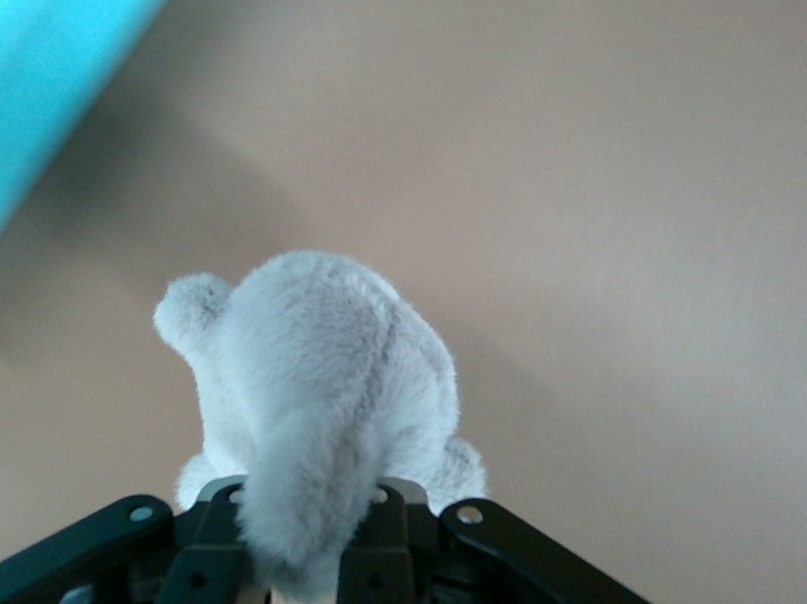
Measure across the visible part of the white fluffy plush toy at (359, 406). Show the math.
Actual span ≈ 9.6 cm
Opposite edges: (203, 451), (454, 379)
Span in the image = sqrt((454 - 203)^2 + (451 - 379)^2) = 261 px
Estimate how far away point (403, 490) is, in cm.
12.5
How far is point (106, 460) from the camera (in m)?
0.36
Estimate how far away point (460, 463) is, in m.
0.20
